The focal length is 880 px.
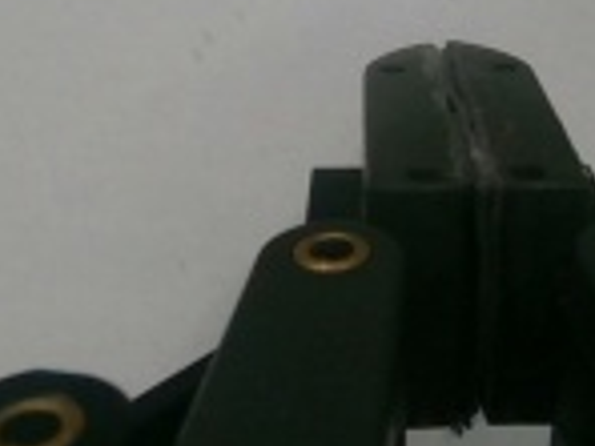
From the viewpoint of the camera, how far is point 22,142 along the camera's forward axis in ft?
0.510

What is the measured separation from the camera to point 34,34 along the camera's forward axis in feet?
0.539

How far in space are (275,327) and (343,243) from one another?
1.5cm

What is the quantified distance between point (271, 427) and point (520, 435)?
63 mm

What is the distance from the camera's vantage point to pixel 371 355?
0.067 metres

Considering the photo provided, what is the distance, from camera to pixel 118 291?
5.47 inches

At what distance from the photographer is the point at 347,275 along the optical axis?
7.7 cm

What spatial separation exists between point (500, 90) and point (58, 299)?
0.077 meters

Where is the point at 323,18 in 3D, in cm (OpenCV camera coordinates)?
(0.5, -3.5, 14.8)

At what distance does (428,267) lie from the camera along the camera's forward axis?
0.089m

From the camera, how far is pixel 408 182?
8.7cm

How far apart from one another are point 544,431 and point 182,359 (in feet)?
0.173

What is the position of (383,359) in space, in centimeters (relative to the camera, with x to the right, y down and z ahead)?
(0.7, 1.0, 6.6)

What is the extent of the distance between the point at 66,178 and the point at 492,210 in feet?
0.282

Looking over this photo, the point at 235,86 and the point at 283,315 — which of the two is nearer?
the point at 283,315

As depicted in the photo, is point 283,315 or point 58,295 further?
point 58,295

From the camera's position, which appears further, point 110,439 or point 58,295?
point 58,295

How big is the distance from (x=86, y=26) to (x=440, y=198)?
97 mm

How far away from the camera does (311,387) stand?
6.4cm

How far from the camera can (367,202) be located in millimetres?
88

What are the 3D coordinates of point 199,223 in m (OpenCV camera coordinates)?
(-0.015, 0.000, 0.140)
